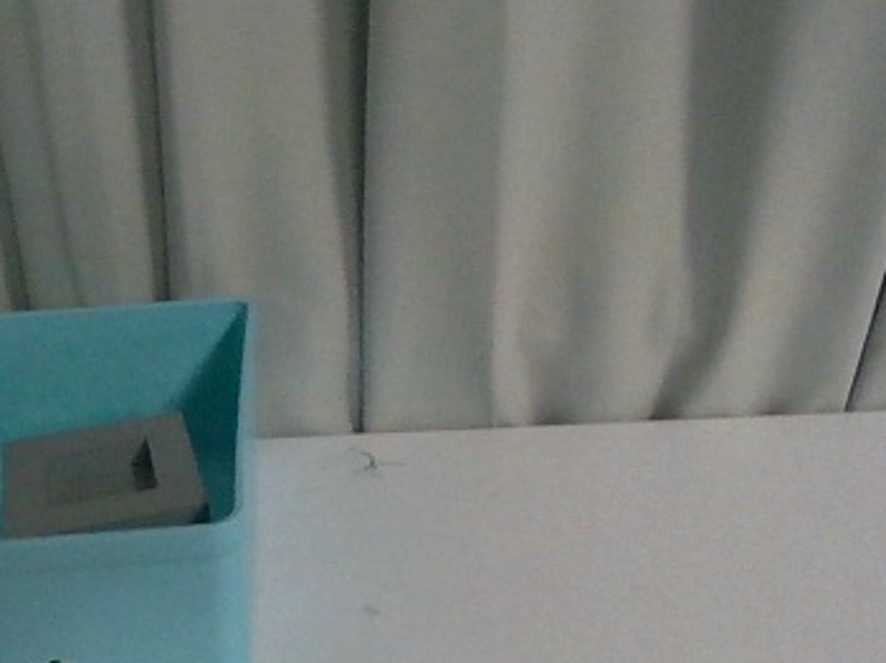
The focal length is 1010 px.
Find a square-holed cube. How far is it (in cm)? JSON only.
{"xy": [105, 477], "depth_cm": 48.3}
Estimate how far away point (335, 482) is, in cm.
61.3
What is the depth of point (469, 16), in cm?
50.4
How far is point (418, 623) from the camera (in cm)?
50.4
